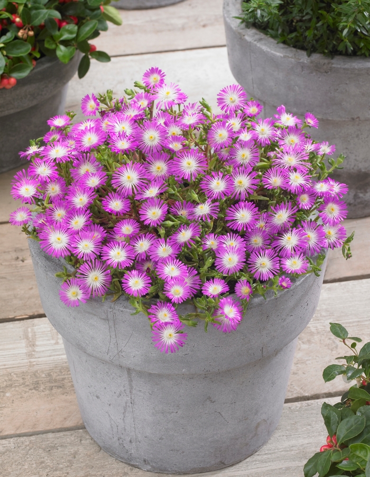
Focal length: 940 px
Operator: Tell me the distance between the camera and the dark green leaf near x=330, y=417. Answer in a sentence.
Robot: Its depth is about 97.9 centimeters.
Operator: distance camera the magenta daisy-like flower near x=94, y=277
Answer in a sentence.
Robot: I'd say 94.6 centimeters.
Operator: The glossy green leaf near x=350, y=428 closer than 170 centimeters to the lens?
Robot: yep
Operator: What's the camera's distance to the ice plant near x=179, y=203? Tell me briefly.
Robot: 96.9 centimeters, roughly.
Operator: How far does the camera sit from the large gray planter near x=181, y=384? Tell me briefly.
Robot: Maybe 103.2 centimeters.
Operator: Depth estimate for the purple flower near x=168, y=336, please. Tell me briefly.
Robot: Roughly 93.1 centimeters from the viewpoint.
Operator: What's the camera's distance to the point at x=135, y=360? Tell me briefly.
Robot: Roughly 99.8 centimeters.
